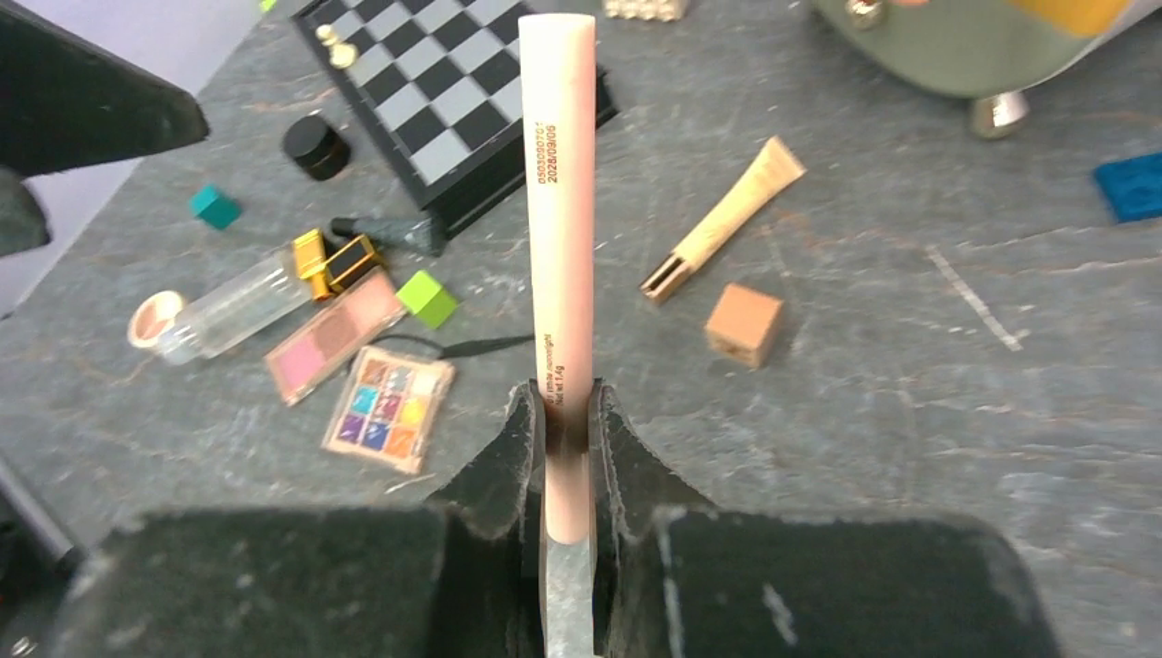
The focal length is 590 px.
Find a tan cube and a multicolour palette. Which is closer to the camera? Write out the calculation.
Tan cube: at (744, 324), depth ≈ 30.5 cm
Multicolour palette: at (388, 407), depth ≈ 37.4 cm
Comparison: 30.5 < 37.4
Closer to the camera: tan cube
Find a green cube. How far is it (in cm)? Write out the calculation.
Location: (426, 298)
Opposite edges: (408, 281), (447, 320)
Size in the image = √((447 - 408)² + (320 - 281)²) = 55 px
Actual size ≈ 3.6 cm
Distance = focal length · actual size / size in the image = 590 · 3.6 / 55 = 38.6 cm
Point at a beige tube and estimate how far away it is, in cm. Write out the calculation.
Location: (724, 218)
Opposite edges: (645, 296), (790, 152)
Size in the image = √((790 - 645)² + (296 - 152)²) = 204 px
Actual size ≈ 12.7 cm
Distance = focal length · actual size / size in the image = 590 · 12.7 / 204 = 36.7 cm
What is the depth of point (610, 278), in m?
0.375
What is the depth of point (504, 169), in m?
0.414
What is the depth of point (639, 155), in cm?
40.9
